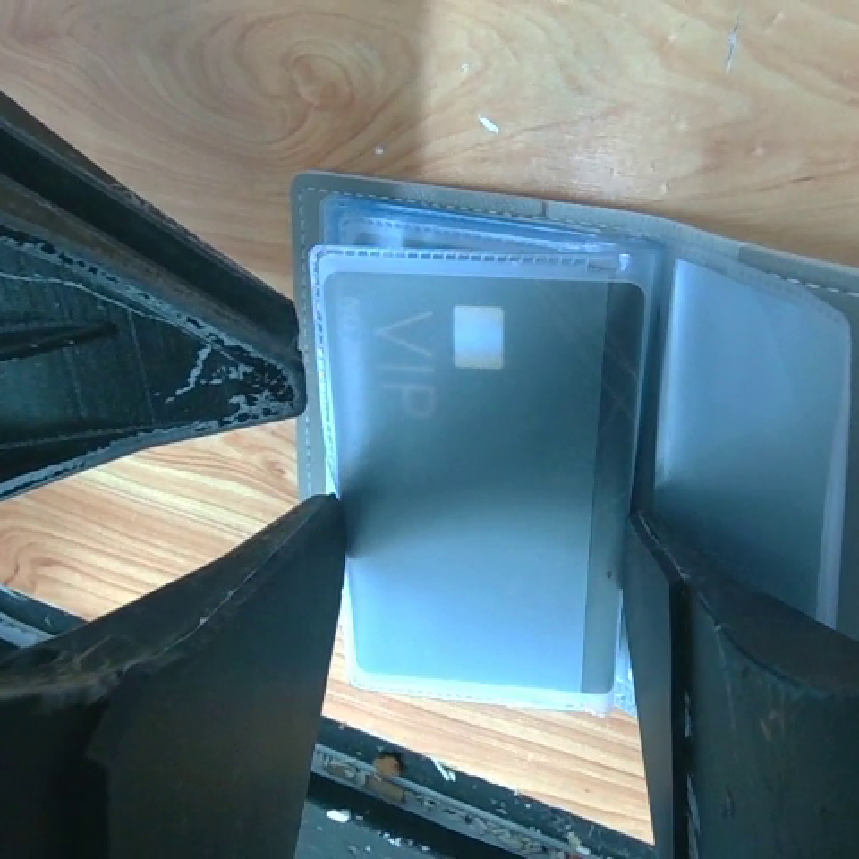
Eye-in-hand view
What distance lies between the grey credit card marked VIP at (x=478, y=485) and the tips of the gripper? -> about 1.1 centimetres
